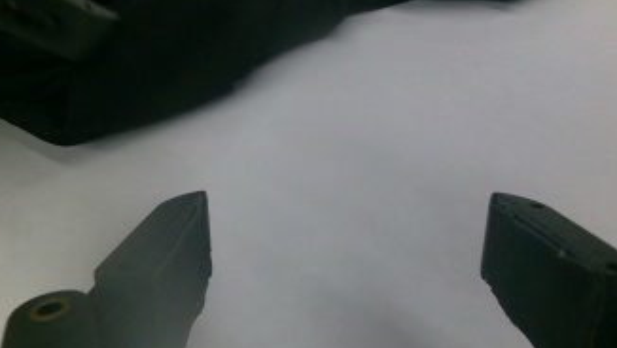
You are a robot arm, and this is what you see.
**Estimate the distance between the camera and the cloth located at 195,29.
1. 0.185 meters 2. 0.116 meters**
1. 0.185 meters

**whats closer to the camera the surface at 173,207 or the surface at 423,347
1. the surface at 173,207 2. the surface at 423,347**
1. the surface at 173,207

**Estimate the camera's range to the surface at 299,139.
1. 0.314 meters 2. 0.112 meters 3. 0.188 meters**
3. 0.188 meters

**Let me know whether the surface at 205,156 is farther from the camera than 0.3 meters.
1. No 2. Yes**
1. No

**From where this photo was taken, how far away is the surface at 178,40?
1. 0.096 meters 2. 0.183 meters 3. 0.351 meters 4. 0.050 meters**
2. 0.183 meters

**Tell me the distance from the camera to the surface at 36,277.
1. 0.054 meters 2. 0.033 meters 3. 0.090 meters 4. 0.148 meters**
4. 0.148 meters

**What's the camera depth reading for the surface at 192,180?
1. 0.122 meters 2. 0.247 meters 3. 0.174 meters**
3. 0.174 meters

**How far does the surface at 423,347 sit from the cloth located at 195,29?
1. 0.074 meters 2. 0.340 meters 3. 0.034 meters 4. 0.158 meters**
4. 0.158 meters

